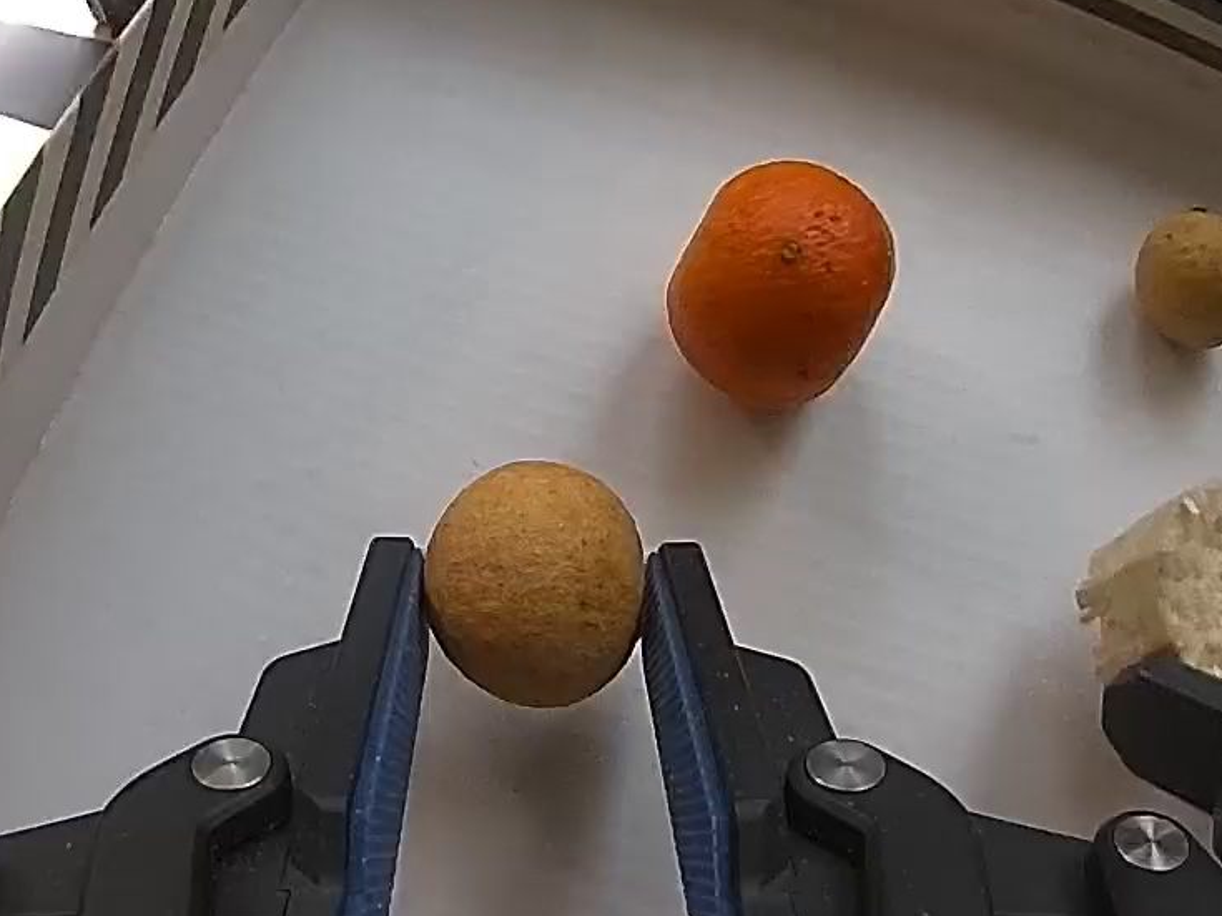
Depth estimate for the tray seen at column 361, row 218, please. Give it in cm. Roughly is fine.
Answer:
Around 16 cm.
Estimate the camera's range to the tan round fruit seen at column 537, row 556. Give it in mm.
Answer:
Around 107 mm.
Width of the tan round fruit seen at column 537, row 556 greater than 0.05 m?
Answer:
No.
